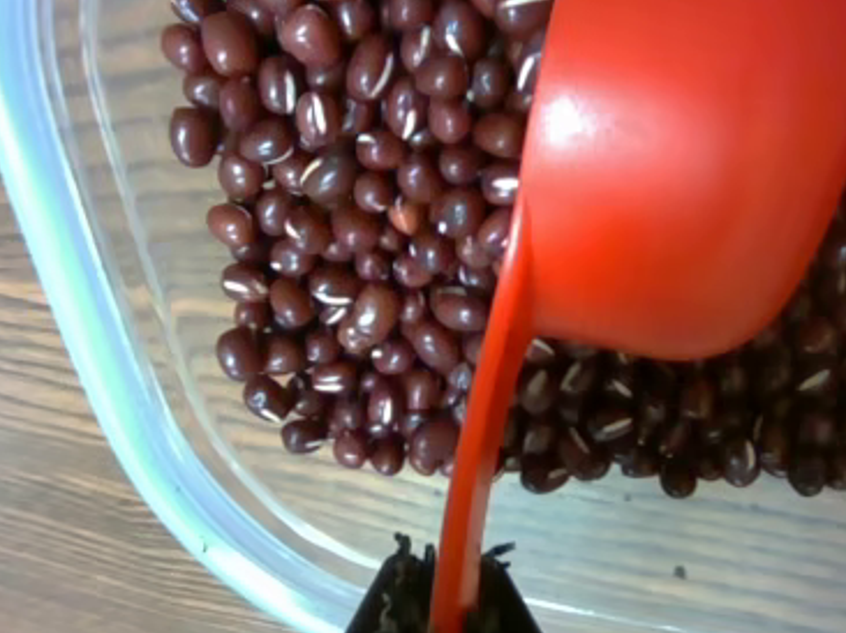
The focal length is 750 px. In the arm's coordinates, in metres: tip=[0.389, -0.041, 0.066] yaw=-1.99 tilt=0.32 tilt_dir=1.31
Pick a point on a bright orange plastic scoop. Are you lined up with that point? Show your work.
Bright orange plastic scoop: at (726, 5)
Going straight down, the gripper lands at: (515, 465)
Error right in the image ≈ 0.022 m
Error up in the image ≈ 0.069 m
Image right, in the arm's axes = (cos(yaw), sin(yaw)) = (cos(-1.99), sin(-1.99)) = (-0.407, -0.913)
Image up, in the arm's axes = (-sin(yaw), cos(yaw)) = (0.913, -0.407)
Move = error right * image right + error up * image up = 0.022 * (-0.407, -0.913) + 0.069 * (0.913, -0.407) = (0.054, -0.048) m
Goal = tip + move = (0.389, -0.041) + (0.054, -0.048) = (0.443, -0.089) m
Length of the move = sqrt(0.054^2 + (-0.048)^2) = 0.072 m
Lined up (within 0.02 m)? 0.072 >= 0.02, so no
